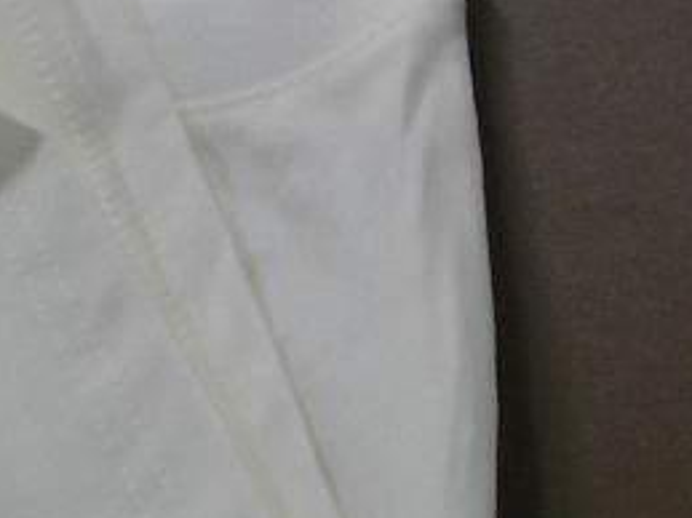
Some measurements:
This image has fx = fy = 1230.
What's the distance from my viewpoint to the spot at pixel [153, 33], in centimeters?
~21.9 centimeters

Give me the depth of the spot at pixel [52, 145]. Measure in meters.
~0.222 meters

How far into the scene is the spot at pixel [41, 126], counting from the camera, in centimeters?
~22.2 centimeters

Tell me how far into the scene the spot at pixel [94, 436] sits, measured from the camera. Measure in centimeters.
~21.7 centimeters

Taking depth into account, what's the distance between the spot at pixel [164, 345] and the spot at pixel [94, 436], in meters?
~0.021 meters

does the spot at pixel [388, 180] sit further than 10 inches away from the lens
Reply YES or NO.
NO

